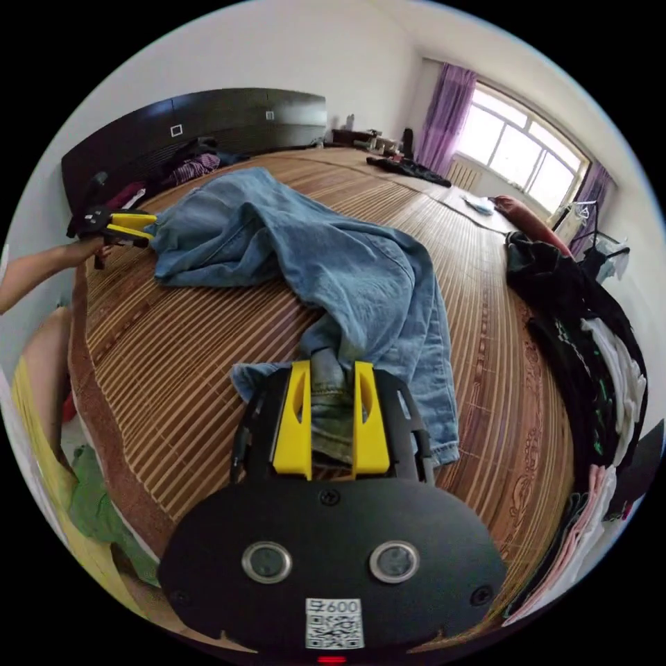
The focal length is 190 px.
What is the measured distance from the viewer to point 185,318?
0.711 feet

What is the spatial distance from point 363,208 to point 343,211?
0.069 metres

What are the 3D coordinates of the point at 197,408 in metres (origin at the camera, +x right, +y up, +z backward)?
(-0.137, -0.069, -0.164)

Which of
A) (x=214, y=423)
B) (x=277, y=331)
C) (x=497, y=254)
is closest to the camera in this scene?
(x=214, y=423)

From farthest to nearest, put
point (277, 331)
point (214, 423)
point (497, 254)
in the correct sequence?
point (497, 254) > point (277, 331) > point (214, 423)

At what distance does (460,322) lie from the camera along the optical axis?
0.866ft

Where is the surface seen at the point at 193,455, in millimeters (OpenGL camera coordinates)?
(-134, -111, -140)

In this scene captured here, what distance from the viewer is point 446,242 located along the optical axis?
1.357ft

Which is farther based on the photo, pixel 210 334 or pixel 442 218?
pixel 442 218

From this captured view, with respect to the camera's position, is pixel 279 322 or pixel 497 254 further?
pixel 497 254

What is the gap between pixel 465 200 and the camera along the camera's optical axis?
2.628ft

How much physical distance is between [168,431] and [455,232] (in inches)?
29.71

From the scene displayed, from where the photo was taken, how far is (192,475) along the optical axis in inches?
5.11

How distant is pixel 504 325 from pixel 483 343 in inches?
3.40

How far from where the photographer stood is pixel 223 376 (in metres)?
0.185

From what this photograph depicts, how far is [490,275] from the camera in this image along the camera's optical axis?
14.03 inches

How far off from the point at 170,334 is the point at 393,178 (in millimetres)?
1035

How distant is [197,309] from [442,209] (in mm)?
818

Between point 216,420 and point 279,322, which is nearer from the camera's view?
point 216,420

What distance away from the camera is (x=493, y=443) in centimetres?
16.1

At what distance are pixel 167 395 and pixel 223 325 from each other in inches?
4.15

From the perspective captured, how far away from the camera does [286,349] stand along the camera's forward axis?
0.211m

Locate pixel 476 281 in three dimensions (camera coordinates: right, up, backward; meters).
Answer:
(0.301, 0.122, -0.335)
